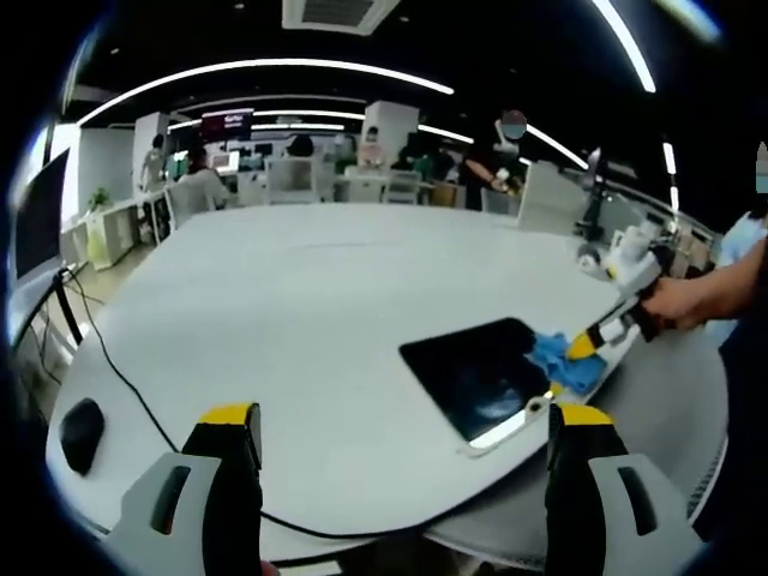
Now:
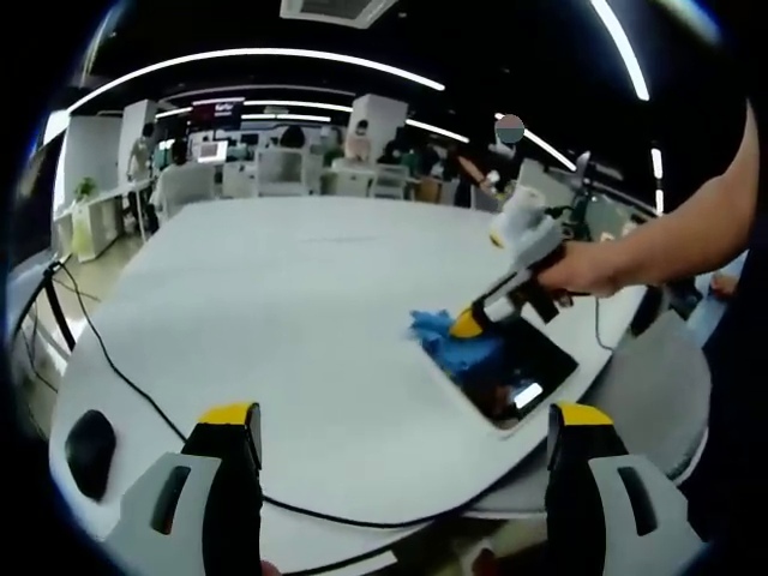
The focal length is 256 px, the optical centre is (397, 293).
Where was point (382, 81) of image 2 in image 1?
[389, 86]
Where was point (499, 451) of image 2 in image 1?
[469, 471]
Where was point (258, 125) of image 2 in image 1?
[271, 135]
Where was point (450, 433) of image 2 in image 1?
[419, 446]
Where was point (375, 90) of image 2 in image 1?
[384, 97]
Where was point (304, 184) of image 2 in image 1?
[314, 191]
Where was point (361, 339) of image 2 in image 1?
[341, 343]
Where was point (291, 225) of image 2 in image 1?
[293, 232]
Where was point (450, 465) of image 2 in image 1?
[413, 480]
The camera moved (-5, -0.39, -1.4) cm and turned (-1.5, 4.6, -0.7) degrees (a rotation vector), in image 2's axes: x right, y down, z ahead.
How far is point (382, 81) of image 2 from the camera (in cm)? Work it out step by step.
Same point in image 1: (389, 86)
Lens distortion: too large to triangulate
Depth ≈ 262.7 cm
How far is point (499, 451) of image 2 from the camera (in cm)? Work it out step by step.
Same point in image 1: (469, 471)
Lens distortion: too large to triangulate
Depth ≈ 20.2 cm
